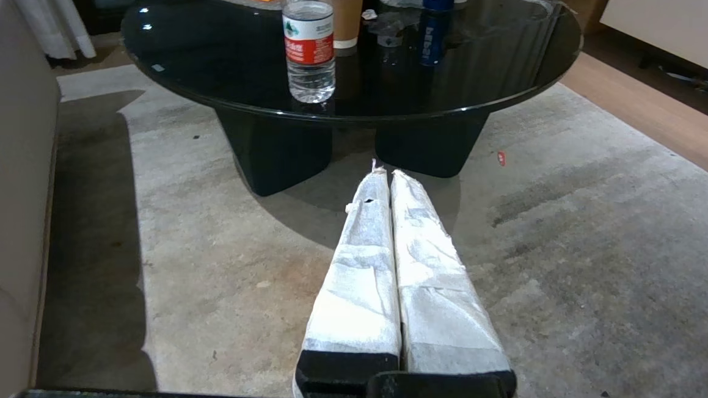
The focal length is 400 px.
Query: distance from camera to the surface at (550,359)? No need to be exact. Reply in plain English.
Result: From the viewpoint of this photo, the surface at (550,359) is 0.74 metres away.
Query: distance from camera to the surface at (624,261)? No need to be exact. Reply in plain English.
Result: From the viewpoint of this photo, the surface at (624,261) is 0.90 metres away.
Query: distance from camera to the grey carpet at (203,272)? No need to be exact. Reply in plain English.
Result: From the viewpoint of this photo, the grey carpet at (203,272) is 0.86 metres away.
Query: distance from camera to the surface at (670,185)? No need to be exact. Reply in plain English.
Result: From the viewpoint of this photo, the surface at (670,185) is 1.10 metres away.
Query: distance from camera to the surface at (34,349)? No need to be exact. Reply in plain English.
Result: From the viewpoint of this photo, the surface at (34,349) is 0.59 metres away.
